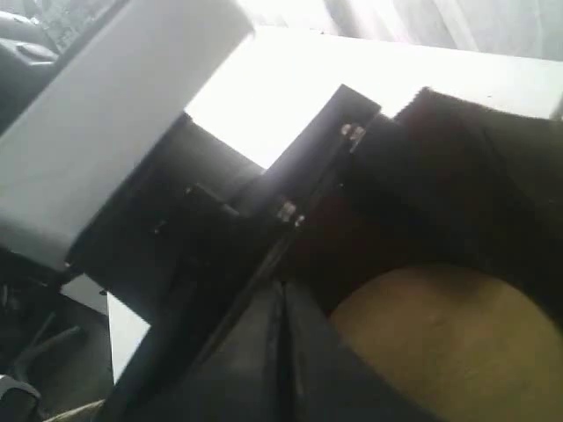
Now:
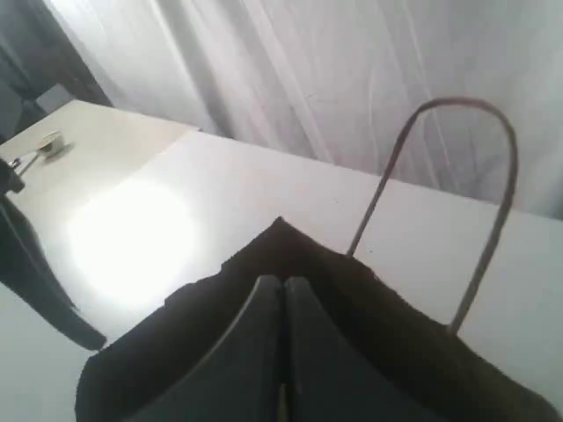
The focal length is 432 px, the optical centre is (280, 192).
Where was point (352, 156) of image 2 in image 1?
[506, 42]
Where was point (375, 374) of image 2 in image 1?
on the gripper
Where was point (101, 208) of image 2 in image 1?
[227, 122]
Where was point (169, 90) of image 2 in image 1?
out of view
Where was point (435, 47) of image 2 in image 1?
out of view
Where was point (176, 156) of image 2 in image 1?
[296, 63]
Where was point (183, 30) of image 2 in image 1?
out of view
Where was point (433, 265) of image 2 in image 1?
out of view
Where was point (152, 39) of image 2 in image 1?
out of view
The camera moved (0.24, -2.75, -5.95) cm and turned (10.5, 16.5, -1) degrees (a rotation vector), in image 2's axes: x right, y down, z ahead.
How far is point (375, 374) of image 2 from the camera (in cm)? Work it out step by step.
Match in image 1: it moves with the camera, so can't triangulate
Estimated depth ≈ 7.2 cm
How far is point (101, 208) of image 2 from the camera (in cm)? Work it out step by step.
Match in image 1: (227, 122)
Lens distortion: small
With the camera's turn undone = (227, 122) rotated by (-10.5, -16.5, 1) degrees = (94, 198)
Disparity in y = 198 − 208 = -10 px
Pixels from centre = 198 − 192 = 6 px
Depth = (focal length × move down − pixels from centre × move ahead) / disparity = (432 × (-2.75) − 6 × (-5.95)) / (-10) = (-1188 − (-35.7)) / (-10) = -1152.3 / (-10) = 115.2 cm
